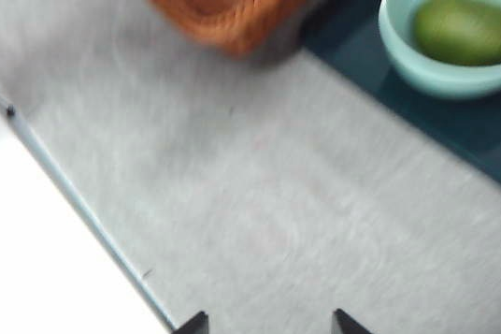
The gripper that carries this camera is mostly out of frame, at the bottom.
[request] sideways offset the basket near column 228, row 19 vs gripper
1) 3.1 cm to the left 2) 3.1 cm to the right
[reply] 1)
[request] what move, relative to the hand itself, reaches the dark green avocado near column 468, row 31
1) 13.6 cm to the left, 9.0 cm down, 21.1 cm forward 2) 13.6 cm to the right, 9.0 cm up, 21.1 cm forward 3) 13.6 cm to the right, 9.0 cm down, 21.1 cm forward 4) 13.6 cm to the left, 9.0 cm up, 21.1 cm forward
[reply] 2)
